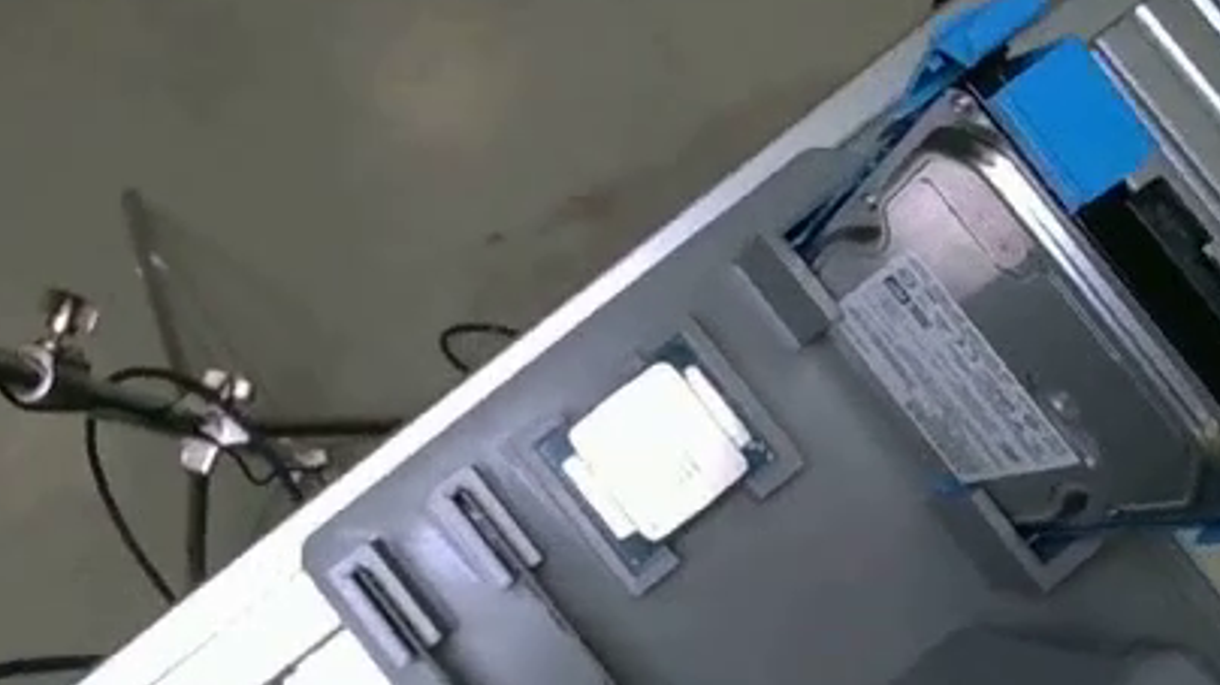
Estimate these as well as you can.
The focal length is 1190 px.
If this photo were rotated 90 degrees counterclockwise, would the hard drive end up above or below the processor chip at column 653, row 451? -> Above.
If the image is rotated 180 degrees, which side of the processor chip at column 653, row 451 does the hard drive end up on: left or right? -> Left.
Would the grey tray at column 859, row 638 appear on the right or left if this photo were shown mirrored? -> Left.
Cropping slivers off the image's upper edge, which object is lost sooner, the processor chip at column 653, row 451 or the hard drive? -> The hard drive.
